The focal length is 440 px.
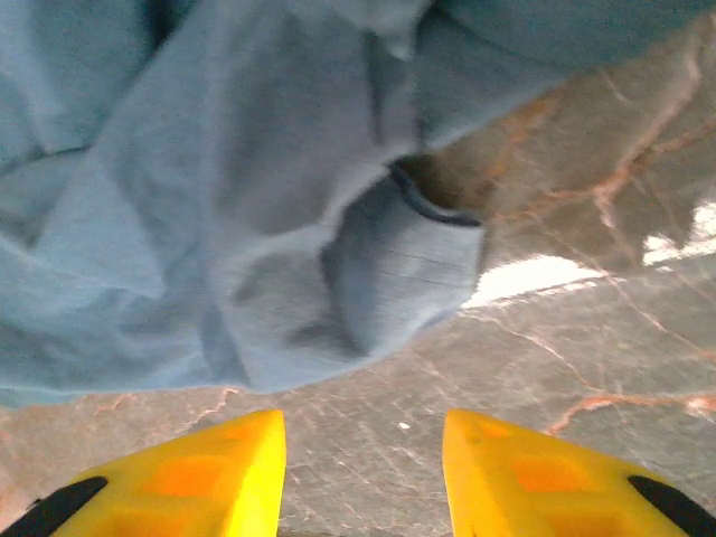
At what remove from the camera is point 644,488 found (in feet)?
0.200

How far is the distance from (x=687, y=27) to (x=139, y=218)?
153 millimetres

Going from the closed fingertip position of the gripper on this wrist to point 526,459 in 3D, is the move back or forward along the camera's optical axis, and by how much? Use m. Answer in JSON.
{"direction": "back", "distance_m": 0.023}

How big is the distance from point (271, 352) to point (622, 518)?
0.089m

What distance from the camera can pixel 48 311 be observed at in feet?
0.658

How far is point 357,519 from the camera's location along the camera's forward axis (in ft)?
0.739

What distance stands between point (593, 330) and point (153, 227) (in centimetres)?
14.1

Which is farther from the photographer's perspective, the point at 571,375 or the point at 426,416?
the point at 426,416

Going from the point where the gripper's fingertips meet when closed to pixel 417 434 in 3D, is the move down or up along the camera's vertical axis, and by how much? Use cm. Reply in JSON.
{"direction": "down", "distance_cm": 3.2}

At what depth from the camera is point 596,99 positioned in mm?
94

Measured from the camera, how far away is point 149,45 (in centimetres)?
11.9

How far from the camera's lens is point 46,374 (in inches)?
8.77

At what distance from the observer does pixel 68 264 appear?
14.9 centimetres

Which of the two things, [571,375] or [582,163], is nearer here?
[582,163]

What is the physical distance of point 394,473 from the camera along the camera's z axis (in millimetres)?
192

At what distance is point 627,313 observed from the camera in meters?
0.113

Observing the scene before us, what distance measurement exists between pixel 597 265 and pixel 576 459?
0.058 m

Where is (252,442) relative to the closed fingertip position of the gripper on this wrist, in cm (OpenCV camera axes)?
(-1.9, -0.5, -1.8)

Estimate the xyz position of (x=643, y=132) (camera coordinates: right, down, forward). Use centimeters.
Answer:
(6.0, -2.8, 9.3)

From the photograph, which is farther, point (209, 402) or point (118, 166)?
point (209, 402)

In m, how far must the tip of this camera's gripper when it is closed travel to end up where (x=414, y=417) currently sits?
0.082

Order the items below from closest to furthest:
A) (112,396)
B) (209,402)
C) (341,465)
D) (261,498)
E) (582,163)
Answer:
1. (261,498)
2. (582,163)
3. (341,465)
4. (209,402)
5. (112,396)

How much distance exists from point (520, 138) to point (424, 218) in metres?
0.030

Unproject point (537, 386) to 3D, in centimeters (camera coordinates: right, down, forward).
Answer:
(5.5, 3.8, 13.7)

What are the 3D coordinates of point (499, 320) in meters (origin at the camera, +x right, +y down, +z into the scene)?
(0.041, 0.017, 0.131)

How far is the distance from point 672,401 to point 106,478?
13.5cm

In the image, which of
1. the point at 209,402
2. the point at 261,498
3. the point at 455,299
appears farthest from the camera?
the point at 209,402
